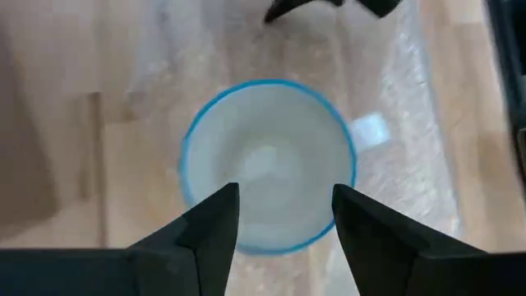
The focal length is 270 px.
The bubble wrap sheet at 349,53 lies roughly 7.1 in from the fingertips.
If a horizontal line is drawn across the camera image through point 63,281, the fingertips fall above it.
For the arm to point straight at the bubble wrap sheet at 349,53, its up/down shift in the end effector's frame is 2.2 in up.
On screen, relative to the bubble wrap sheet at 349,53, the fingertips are lower.
